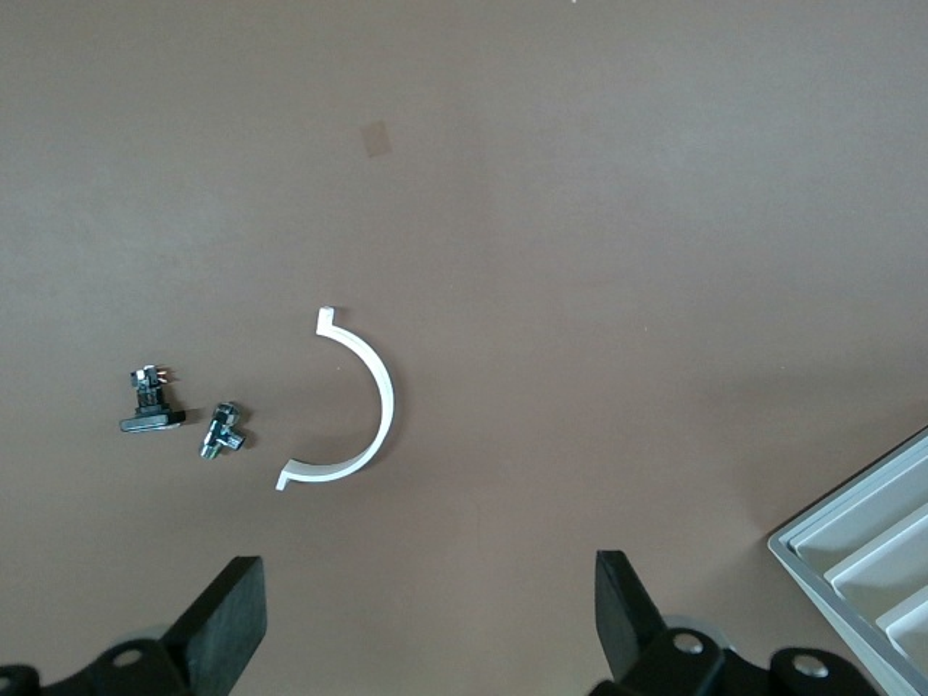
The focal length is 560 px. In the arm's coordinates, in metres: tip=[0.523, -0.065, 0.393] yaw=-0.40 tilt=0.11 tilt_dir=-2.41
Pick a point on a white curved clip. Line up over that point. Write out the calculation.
White curved clip: pixel (305, 471)
Spot straight below the gripper: (477, 340)
Offset right in the image ~ -0.179 m
Offset up in the image ~ -0.133 m
Image right, in the arm's axes = (cos(yaw), sin(yaw)) = (cos(-0.40), sin(-0.40)) = (0.921, -0.389)
Image up, in the arm's axes = (-sin(yaw), cos(yaw)) = (0.389, 0.921)
Move = offset right * image right + offset up * image up = -0.179 * (0.921, -0.389) + (-0.133) * (0.389, 0.921) = (-0.217, -0.053) m
Target = tip + move = (0.523, -0.065) + (-0.217, -0.053) = (0.306, -0.118) m
Length of the move = sqrt((-0.217)**2 + (-0.053)**2) = 0.223 m
Already lined up (within 0.02 m)? 0.223 >= 0.02, so no
